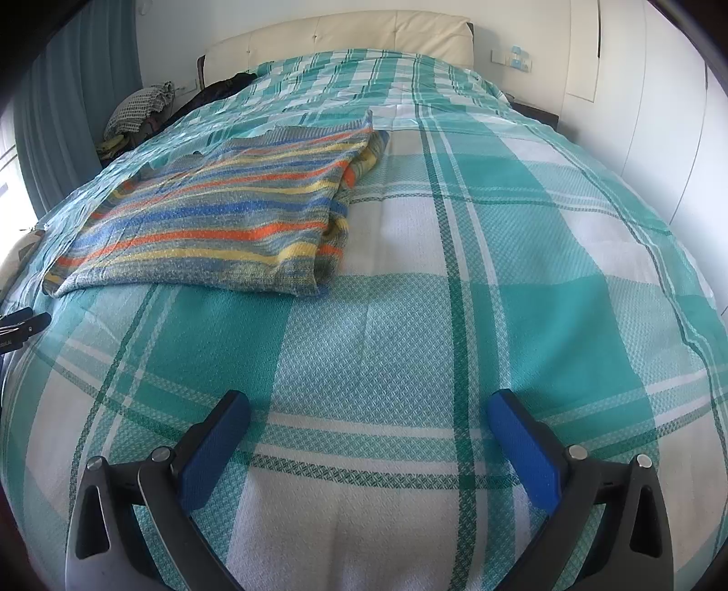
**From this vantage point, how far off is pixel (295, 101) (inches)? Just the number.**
29.2

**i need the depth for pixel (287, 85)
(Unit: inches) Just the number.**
36.1

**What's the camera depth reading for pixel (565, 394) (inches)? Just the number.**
3.4

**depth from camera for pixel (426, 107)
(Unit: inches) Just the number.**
15.1

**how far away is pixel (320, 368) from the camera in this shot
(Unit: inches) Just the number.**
4.1

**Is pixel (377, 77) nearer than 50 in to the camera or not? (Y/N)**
Y.

